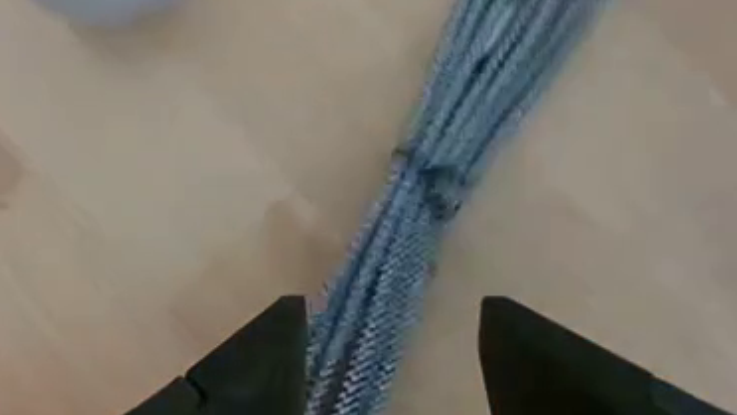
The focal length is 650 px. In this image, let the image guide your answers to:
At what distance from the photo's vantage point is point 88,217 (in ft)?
0.521

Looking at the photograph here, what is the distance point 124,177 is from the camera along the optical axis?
160 millimetres

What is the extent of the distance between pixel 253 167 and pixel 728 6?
125 millimetres

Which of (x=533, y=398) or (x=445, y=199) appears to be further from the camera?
(x=445, y=199)

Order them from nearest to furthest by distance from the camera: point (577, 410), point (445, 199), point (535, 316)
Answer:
point (577, 410) < point (535, 316) < point (445, 199)

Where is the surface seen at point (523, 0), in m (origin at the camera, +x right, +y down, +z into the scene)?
(0.036, -0.049, 0.155)

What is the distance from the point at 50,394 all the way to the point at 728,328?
0.167m

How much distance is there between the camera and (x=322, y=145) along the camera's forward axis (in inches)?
6.35

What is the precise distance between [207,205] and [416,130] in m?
0.055

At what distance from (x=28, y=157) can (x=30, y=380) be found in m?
0.056

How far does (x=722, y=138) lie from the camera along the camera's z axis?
0.533 feet

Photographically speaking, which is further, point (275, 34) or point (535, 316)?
point (275, 34)

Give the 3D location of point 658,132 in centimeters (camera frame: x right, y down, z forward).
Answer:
(7.1, -1.9, 16.3)

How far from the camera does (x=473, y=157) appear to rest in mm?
155

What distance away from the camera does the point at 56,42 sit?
0.529 feet

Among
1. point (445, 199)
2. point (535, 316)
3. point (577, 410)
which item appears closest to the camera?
point (577, 410)

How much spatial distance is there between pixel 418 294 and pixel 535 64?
2.43 inches

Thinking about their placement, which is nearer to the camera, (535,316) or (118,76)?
(535,316)

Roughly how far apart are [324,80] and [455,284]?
60 mm

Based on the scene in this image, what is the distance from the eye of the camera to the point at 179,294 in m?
0.158

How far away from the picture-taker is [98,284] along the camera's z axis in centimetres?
15.8

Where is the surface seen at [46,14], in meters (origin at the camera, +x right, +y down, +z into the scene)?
(-0.083, -0.050, 0.162)

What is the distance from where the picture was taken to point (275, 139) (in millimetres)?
161
